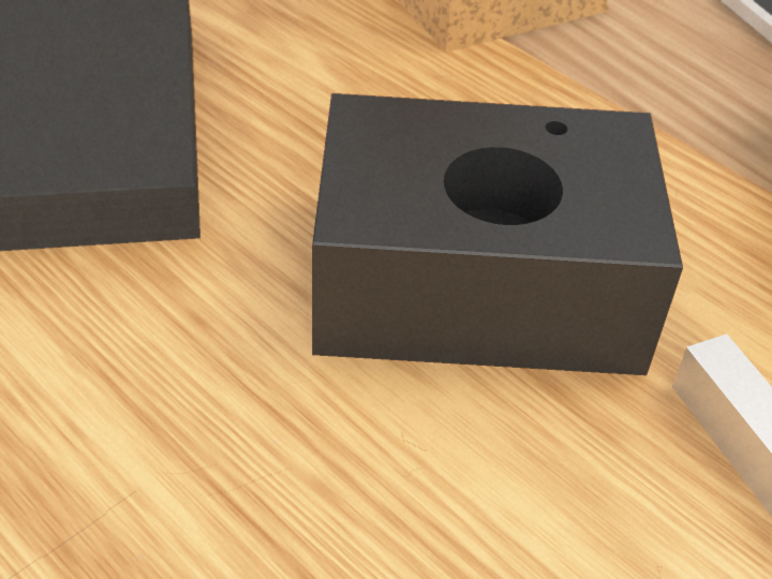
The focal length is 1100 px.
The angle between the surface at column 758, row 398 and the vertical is 90 degrees.
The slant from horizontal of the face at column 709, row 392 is 90 degrees.
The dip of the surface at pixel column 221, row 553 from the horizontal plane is 0 degrees.
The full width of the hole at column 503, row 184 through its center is 2.7 cm.
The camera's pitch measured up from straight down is 44 degrees.
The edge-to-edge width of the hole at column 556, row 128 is 0.6 cm.
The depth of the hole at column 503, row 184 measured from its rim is 2.0 cm.
